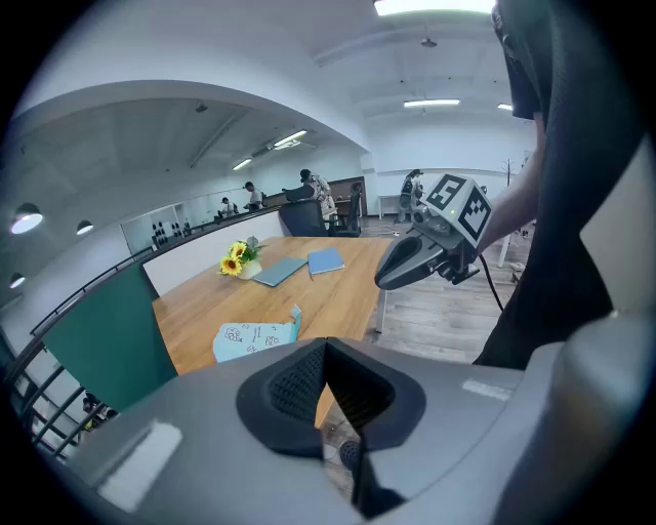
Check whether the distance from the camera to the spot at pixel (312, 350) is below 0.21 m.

Yes.

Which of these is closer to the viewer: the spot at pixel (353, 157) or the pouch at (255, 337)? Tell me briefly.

the pouch at (255, 337)

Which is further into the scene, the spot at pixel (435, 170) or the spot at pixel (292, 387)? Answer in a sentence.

It would be the spot at pixel (435, 170).

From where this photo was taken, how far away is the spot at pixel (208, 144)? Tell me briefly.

Estimated at 3.03 m.

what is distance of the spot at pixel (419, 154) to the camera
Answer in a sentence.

It's about 3.29 m away.

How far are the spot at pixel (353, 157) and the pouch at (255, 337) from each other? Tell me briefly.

About 5.16 m apart.

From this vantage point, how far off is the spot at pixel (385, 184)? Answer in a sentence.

The camera is 4.09 m from the spot at pixel (385, 184).

